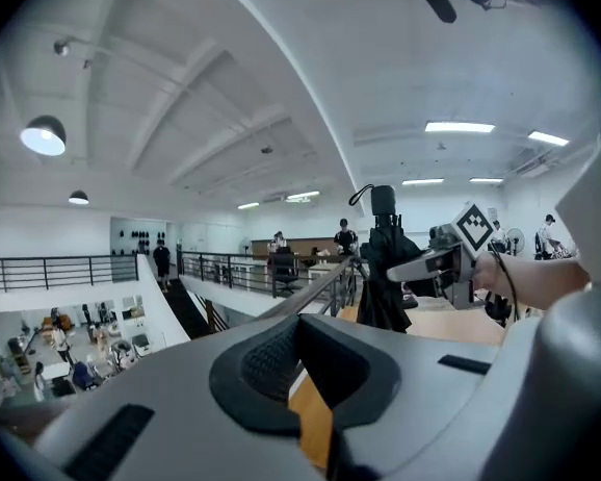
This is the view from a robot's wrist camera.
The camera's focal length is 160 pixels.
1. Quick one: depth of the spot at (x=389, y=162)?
439.9 centimetres or so.
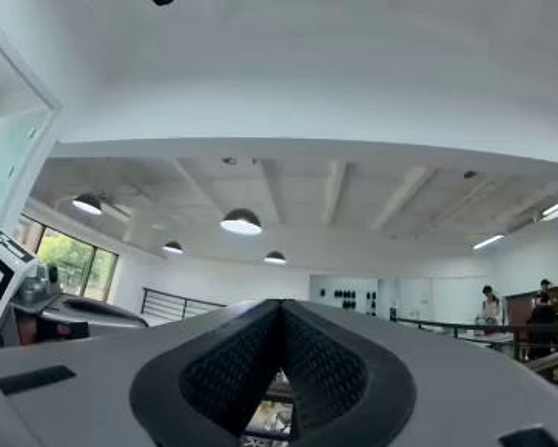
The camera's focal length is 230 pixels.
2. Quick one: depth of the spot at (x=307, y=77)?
145.8 centimetres or so.
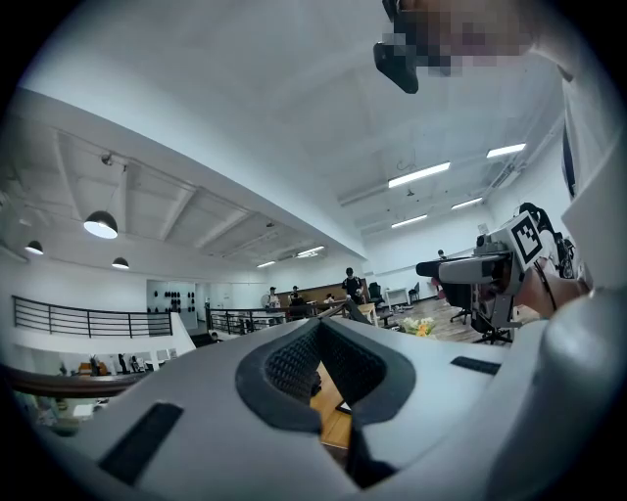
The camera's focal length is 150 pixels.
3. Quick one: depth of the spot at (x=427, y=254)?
563.1 centimetres or so.
